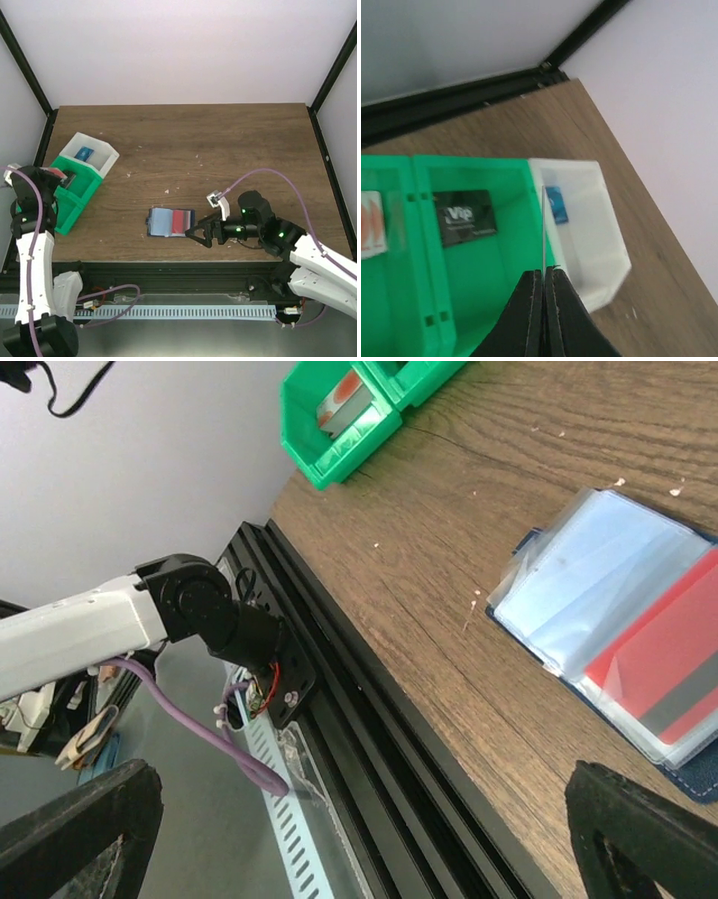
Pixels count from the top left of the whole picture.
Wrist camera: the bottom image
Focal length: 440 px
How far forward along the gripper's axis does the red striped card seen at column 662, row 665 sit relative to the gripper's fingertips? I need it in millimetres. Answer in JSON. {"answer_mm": 110}
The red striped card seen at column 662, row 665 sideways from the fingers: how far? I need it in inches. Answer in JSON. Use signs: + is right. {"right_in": 5.6}
